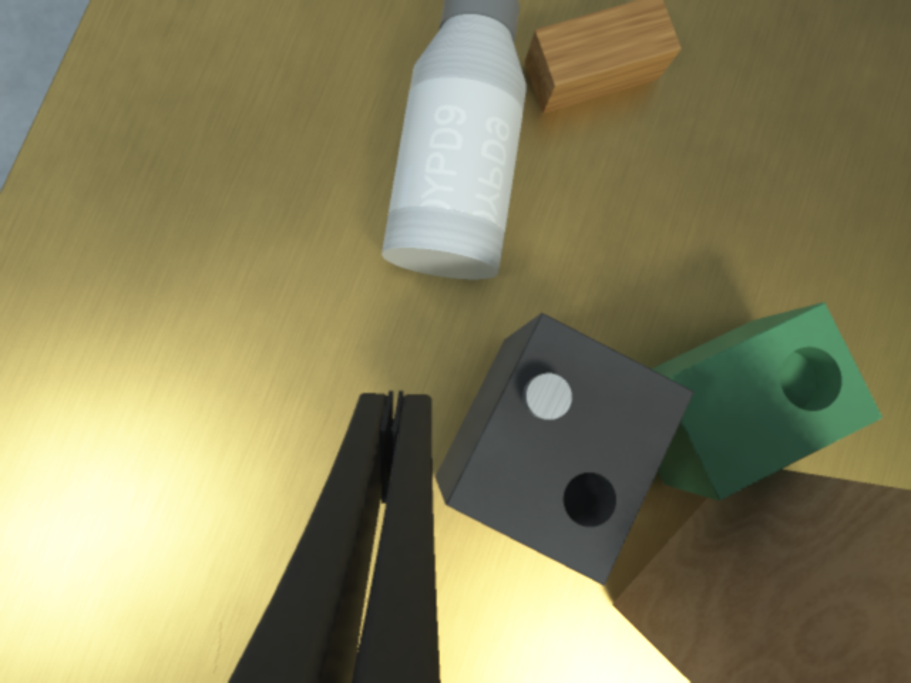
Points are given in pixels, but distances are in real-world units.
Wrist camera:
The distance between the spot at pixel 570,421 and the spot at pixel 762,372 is 8 centimetres.
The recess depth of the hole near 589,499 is 2 centimetres.
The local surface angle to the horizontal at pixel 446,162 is 10 deg.
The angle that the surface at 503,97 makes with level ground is 36 deg.
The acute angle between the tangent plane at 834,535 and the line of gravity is 0 deg.
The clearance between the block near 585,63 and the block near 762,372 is 11 centimetres.
